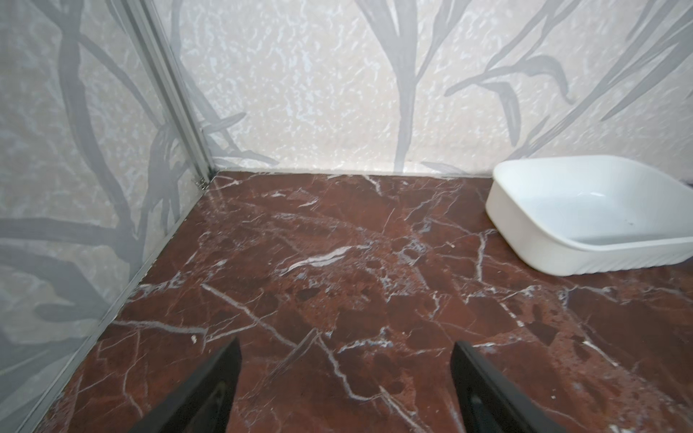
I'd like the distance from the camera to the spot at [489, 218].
Roughly 0.374 meters.

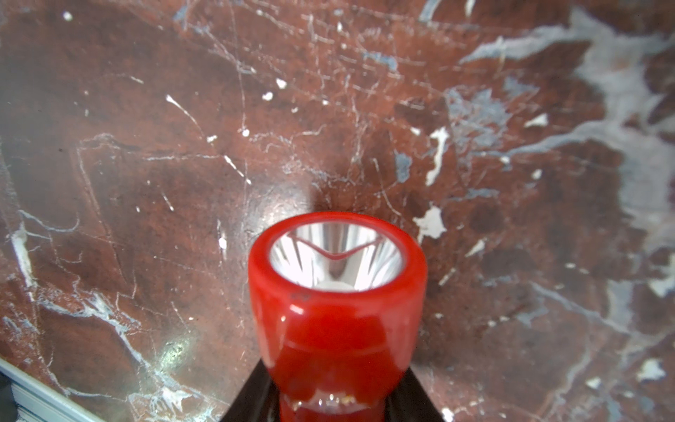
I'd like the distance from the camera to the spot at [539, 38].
Roughly 0.060 meters.

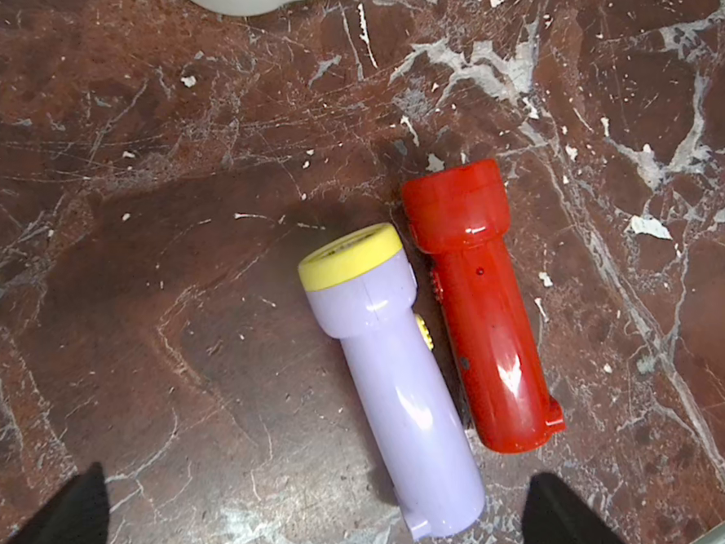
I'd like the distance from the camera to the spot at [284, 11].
Roughly 0.253 meters.

